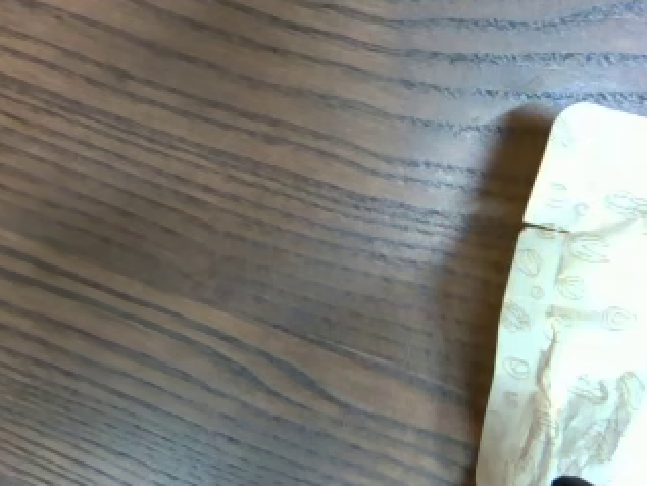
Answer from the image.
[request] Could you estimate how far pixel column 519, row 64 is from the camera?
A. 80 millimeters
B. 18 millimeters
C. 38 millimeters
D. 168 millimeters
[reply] D.
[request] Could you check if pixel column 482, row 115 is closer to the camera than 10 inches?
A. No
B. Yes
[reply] B.
